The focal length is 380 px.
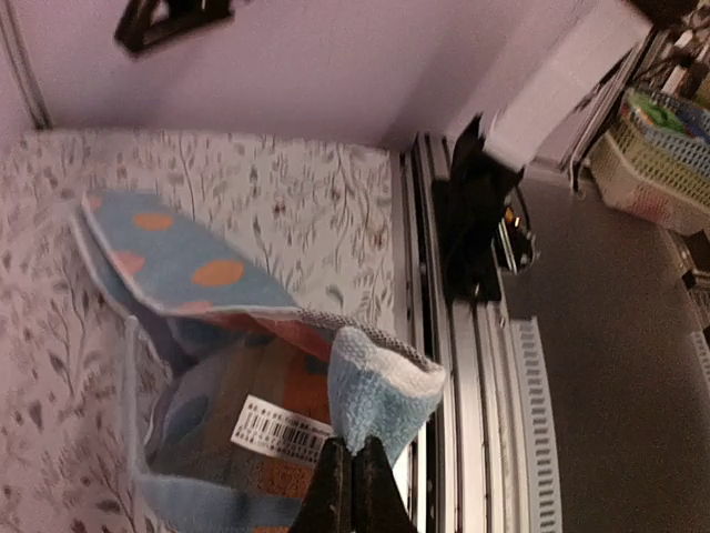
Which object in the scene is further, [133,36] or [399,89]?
[399,89]

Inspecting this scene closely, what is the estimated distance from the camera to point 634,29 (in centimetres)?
19.8

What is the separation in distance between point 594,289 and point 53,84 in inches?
37.90

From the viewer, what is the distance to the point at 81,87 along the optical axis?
1.682 feet

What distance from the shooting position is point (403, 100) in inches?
21.81

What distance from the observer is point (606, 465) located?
0.307m

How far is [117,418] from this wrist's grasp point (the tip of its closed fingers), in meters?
0.306

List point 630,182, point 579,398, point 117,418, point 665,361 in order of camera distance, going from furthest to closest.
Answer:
1. point 630,182
2. point 665,361
3. point 579,398
4. point 117,418

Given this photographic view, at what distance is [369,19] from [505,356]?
0.463 meters

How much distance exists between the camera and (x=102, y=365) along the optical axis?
0.312m

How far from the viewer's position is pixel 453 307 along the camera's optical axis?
40.9cm

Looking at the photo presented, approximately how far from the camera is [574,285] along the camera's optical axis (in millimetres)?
450

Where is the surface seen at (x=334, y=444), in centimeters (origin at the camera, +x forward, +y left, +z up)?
(8.5, 0.4, -4.5)

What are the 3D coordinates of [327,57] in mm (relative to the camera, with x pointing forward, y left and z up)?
(498, 34, 297)

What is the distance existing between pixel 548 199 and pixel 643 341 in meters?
0.268

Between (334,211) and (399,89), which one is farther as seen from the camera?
(399,89)

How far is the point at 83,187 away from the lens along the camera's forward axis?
443 millimetres

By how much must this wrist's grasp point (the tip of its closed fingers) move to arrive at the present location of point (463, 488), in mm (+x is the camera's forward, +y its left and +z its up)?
(200, -102, -156)

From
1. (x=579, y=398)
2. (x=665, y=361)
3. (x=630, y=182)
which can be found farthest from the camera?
(x=630, y=182)

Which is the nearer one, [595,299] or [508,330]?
[508,330]

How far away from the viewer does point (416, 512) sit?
28.5 centimetres

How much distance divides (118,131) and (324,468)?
2.105 ft

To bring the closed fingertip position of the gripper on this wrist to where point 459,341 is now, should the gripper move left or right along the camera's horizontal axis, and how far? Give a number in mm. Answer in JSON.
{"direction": "right", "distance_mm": 115}

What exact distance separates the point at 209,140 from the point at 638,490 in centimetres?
73.9

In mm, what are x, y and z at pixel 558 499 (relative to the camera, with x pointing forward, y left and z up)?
(286, -206, -236)

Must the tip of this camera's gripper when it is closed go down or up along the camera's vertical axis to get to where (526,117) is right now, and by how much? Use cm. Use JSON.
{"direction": "up", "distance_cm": 18.2}

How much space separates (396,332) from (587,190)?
0.479m
